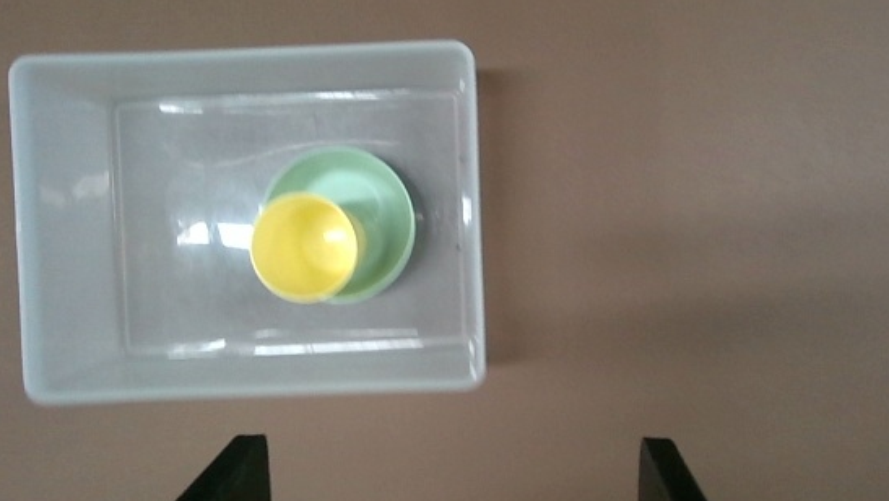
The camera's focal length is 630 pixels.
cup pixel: (304, 246)
